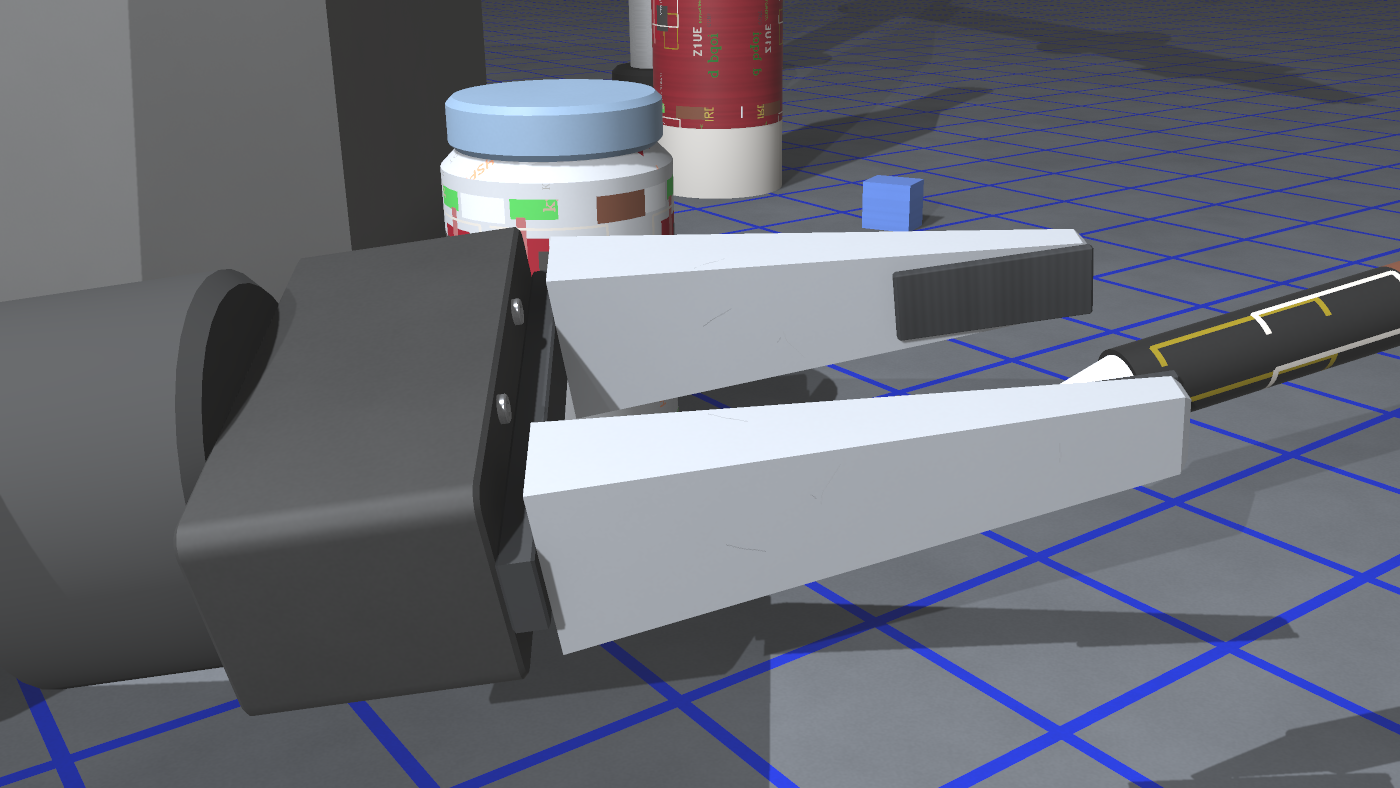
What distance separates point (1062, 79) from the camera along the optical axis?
1251 millimetres

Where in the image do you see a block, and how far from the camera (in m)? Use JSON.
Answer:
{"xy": [892, 203], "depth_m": 0.701}

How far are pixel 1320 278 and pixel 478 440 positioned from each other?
51.1 cm

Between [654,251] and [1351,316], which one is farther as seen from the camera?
[654,251]

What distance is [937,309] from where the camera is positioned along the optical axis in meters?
0.265

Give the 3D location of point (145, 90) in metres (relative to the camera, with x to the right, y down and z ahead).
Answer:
(-0.211, -0.116, 0.519)

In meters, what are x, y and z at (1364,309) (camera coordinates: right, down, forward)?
(0.114, -0.014, 0.233)

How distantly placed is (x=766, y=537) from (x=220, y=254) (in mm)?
392

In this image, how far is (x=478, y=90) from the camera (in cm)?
40.5

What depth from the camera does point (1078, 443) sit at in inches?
8.46

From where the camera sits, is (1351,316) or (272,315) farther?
(272,315)

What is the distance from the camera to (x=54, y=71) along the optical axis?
51.8 centimetres

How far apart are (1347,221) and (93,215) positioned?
1.979ft

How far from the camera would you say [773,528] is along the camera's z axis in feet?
0.697

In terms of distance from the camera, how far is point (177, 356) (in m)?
0.219

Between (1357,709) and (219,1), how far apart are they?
0.441 m

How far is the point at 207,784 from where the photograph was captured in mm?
273
